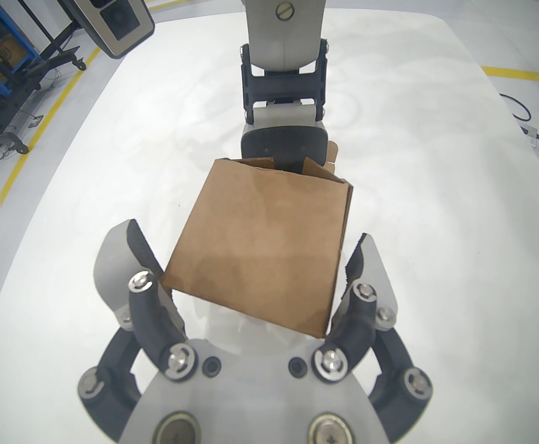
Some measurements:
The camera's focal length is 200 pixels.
The width of the plain brown cardboard carton at pixel <259, 245> is 82 mm.
From the lens, the plain brown cardboard carton at pixel <259, 245> is about 103 mm away.
